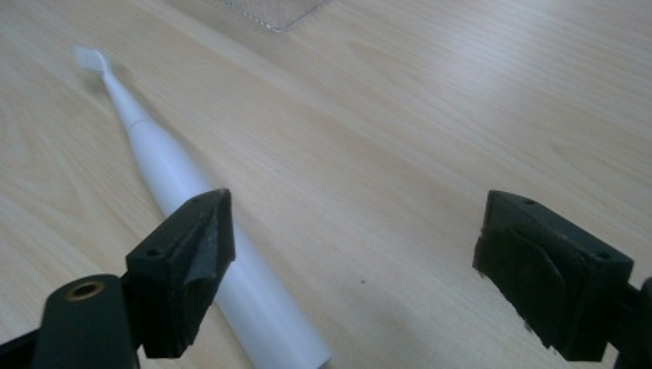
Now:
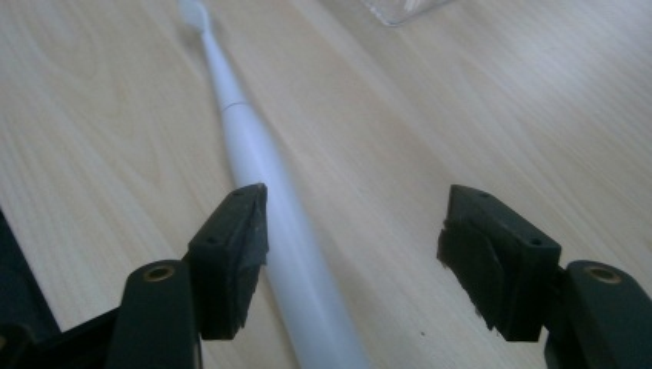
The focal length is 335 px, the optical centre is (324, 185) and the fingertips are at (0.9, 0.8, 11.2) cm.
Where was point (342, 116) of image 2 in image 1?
[249, 113]
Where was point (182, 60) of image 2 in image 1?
[90, 104]
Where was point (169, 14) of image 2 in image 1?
[73, 69]
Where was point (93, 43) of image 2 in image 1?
[1, 111]
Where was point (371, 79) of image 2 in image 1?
[271, 77]
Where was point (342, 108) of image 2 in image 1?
[248, 107]
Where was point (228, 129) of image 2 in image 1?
[137, 146]
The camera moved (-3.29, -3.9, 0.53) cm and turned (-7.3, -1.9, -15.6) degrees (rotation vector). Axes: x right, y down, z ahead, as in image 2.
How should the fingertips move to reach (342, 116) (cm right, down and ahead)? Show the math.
Same point in image 1: (249, 113)
Lens distortion: small
Corrected for the turn = (249, 113) rotated by (7.3, 1.9, 15.6) degrees = (286, 51)
Parallax in y = 51 - 116 = -65 px
Pixels from centre = 51 - 185 = -134 px
Depth = (focal length * move down - pixels from centre * move ahead) / parallax = (335 * (-3.9) - (-134) * 0.53) / (-65) = (-1306.5 - (-71.02)) / (-65) = -1235.48 / (-65) = 19.0 cm
Right of the camera = (x - centre x) * depth / focal length = (342 - 324) * 19.0 / 335 = 1.0 cm
Down from the camera = (y - centre y) * depth / focal length = (116 - 185) * 19.0 / 335 = -3.9 cm
From the fingertips = (right, down, depth) - fingertips = (1.0, -3.9, 19.0) - (0.9, 0.8, 11.2) = (0.1, -4.7, 7.8) cm
If I closed now, would that point be between the fingertips? no
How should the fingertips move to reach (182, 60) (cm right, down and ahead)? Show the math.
Same point in image 1: (90, 104)
Lens distortion: small
Corrected for the turn = (90, 104) rotated by (7.3, 1.9, 15.6) degrees = (131, -2)
Parallax in y = -2 - 60 = -62 px
Pixels from centre = -2 - 185 = -187 px
Depth = (focal length * move down - pixels from centre * move ahead) / parallax = (335 * (-3.9) - (-187) * 0.53) / (-62) = (-1306.5 - (-99.11)) / (-62) = -1207.39 / (-62) = 19.5 cm
Right of the camera = (x - centre x) * depth / focal length = (182 - 324) * 19.5 / 335 = -8.3 cm
Down from the camera = (y - centre y) * depth / focal length = (60 - 185) * 19.5 / 335 = -7.3 cm
From the fingertips = (right, down, depth) - fingertips = (-8.3, -7.3, 19.5) - (0.9, 0.8, 11.2) = (-9.2, -8.1, 8.3) cm
If I closed now, would that point be between the fingertips? no
